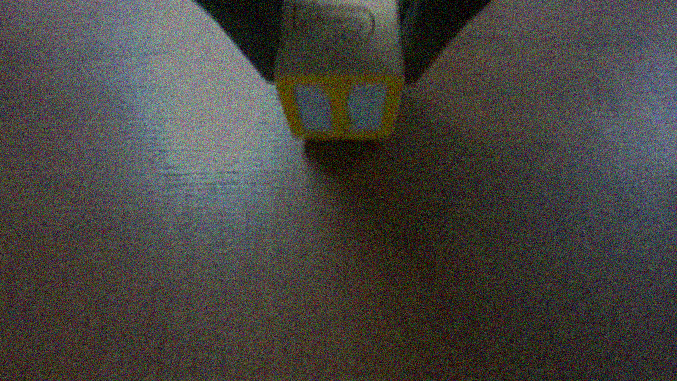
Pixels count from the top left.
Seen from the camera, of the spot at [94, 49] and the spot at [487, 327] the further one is the spot at [94, 49].
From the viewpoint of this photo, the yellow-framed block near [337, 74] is 7.4 cm away.
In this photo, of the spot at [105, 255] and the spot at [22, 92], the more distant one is the spot at [22, 92].
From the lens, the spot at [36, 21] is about 14.9 cm away.
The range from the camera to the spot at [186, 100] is 12.2 cm.
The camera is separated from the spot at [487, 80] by 11.4 cm.
